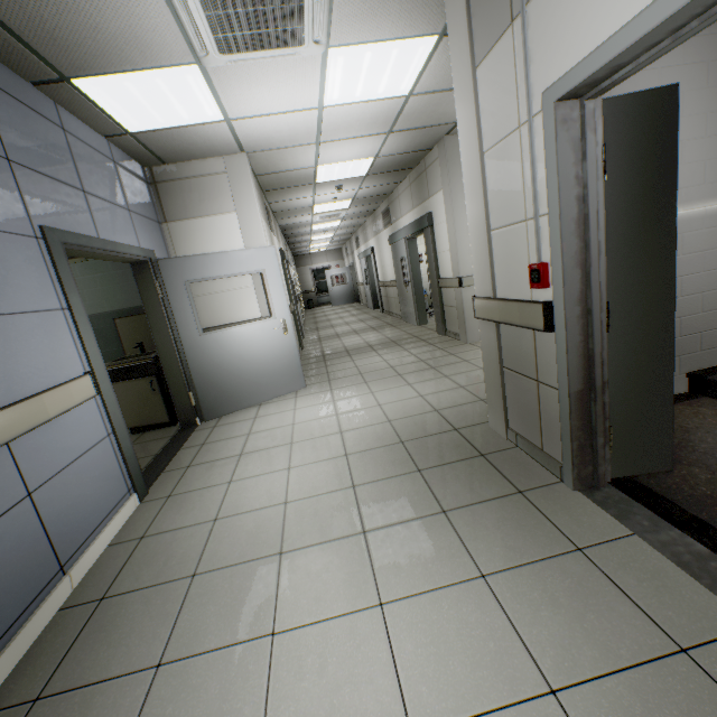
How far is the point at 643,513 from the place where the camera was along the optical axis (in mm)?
1896

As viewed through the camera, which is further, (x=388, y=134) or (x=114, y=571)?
(x=388, y=134)

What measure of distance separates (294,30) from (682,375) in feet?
13.5

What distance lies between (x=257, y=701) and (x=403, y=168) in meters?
7.54

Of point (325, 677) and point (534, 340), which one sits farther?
point (534, 340)

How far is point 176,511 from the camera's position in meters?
2.73

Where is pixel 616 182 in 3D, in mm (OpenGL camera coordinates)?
(1309, 894, -1817)

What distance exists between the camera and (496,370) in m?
2.80

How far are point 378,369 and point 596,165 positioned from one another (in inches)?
164

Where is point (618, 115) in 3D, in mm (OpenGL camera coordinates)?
(1271, 1184, -1750)

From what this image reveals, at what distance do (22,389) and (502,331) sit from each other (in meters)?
3.08

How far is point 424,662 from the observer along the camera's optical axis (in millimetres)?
1382

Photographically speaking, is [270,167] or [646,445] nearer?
[646,445]

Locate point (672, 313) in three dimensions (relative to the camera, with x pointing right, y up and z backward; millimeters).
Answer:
(1715, 248, -1957)

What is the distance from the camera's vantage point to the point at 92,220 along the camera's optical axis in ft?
10.3

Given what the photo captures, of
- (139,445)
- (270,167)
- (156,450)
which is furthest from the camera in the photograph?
(270,167)

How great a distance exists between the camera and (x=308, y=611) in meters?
1.69

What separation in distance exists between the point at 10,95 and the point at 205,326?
299 centimetres

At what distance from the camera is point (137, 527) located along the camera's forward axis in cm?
262

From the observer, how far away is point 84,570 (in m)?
2.22

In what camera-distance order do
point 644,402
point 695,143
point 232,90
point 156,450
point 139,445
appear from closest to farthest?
point 644,402, point 695,143, point 232,90, point 156,450, point 139,445

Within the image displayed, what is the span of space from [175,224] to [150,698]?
16.1 ft

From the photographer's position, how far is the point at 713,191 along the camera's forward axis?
2777mm
